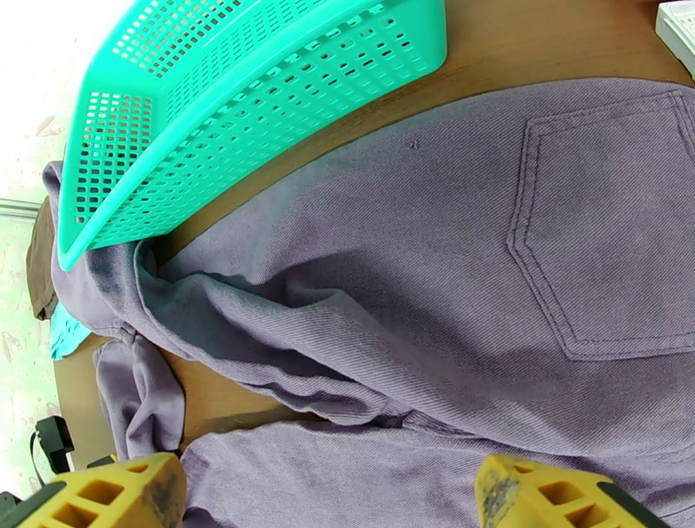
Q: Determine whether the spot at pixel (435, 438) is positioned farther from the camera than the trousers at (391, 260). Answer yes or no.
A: No.
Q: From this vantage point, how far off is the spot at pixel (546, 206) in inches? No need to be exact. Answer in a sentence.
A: Measured from the camera, the spot at pixel (546, 206) is 6 inches away.
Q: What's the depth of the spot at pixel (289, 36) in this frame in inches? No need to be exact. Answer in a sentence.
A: The estimated depth of the spot at pixel (289, 36) from the camera is 4 inches.
